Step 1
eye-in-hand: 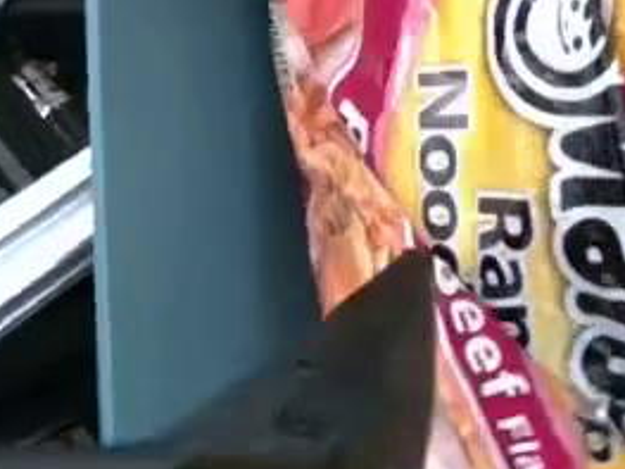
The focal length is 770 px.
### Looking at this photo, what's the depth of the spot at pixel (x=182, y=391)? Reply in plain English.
6.6 inches.

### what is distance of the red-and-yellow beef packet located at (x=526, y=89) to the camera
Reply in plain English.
I'd estimate 4.1 inches.

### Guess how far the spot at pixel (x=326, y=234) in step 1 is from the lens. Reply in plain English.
That's 5.7 inches.

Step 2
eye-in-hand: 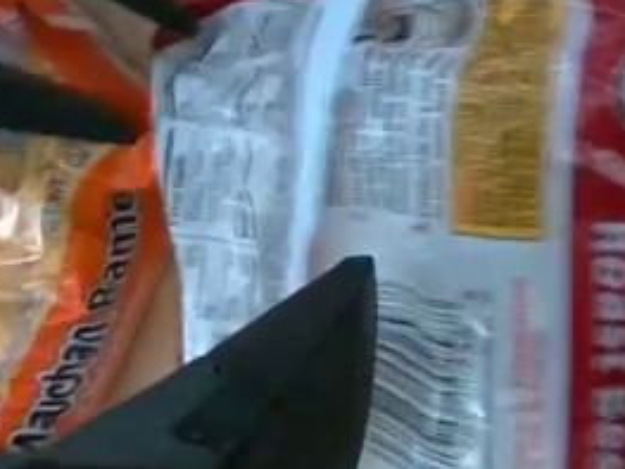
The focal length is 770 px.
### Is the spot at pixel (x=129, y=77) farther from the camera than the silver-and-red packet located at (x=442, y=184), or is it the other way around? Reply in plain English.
The spot at pixel (x=129, y=77) is the farther one.

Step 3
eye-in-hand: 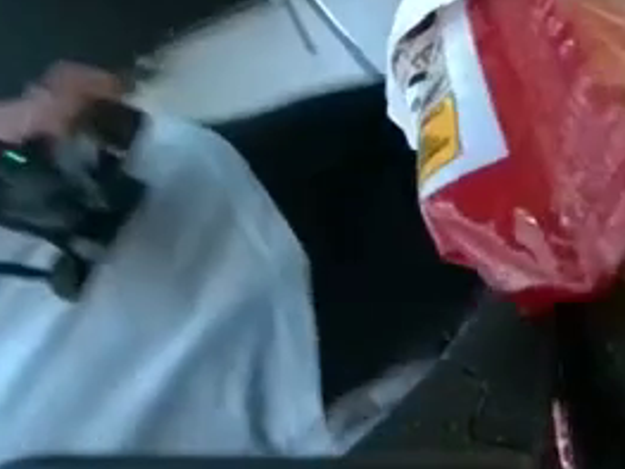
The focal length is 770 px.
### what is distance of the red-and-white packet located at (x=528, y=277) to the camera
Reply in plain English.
3.3 inches or so.

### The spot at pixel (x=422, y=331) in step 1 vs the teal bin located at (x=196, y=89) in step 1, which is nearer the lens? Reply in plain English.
The spot at pixel (x=422, y=331) in step 1 sits closer.

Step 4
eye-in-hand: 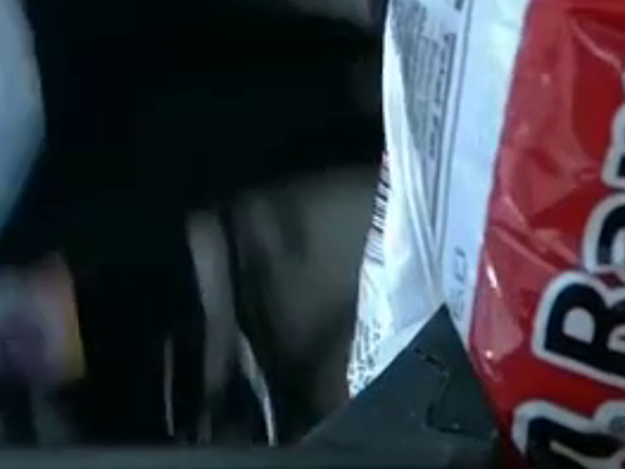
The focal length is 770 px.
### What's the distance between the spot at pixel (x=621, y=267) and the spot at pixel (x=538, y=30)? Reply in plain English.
Best guess: 0.8 inches.

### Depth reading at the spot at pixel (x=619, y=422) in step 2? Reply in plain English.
Around 4.1 inches.

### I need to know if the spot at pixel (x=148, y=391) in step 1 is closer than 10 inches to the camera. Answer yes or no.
Yes

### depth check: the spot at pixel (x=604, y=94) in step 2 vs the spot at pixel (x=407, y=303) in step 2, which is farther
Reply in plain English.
That would be the spot at pixel (x=407, y=303) in step 2.

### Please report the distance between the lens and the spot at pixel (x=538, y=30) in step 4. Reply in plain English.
It's about 2.5 inches away.

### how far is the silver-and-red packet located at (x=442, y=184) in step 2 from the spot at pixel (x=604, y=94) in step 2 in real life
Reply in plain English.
Close to 1.0 inches.

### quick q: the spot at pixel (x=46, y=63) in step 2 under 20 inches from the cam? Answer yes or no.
Yes

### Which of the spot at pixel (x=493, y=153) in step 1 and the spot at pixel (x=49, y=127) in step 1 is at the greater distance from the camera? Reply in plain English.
The spot at pixel (x=49, y=127) in step 1 sits farther back.

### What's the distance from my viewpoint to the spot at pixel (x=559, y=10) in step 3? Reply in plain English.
I'd estimate 3.5 inches.

